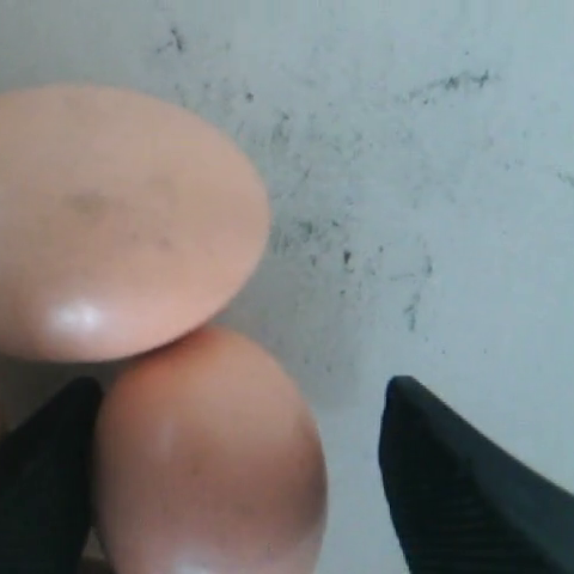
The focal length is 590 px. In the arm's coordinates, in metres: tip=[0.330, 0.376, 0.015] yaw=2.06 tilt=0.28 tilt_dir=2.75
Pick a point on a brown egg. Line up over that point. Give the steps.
Brown egg: pixel (213, 459)
Going straight down, the gripper lands at: (243, 418)
Error right in the image: about -0.011 m
Error up in the image: about 0.008 m (as if seen from straight overhead; perspective puts the point's pixel below the landing spot)
Image right, in the arm's axes = (cos(yaw), sin(yaw)) = (cos(2.06), sin(2.06)) = (-0.470, 0.883)
Image up, in the arm's axes = (-sin(yaw), cos(yaw)) = (-0.883, -0.470)
Move = error right * image right + error up * image up = -0.011 * (-0.470, 0.883) + 0.008 * (-0.883, -0.470) = (-0.002, -0.013) m
Target = tip + move = (0.330, 0.376) + (-0.002, -0.013) = (0.328, 0.363) m
Distance to move = sqrt((-0.002)^2 + (-0.013)^2) = 0.013 m
Lined up already (within 0.02 m)? 0.013 < 0.02, so yes
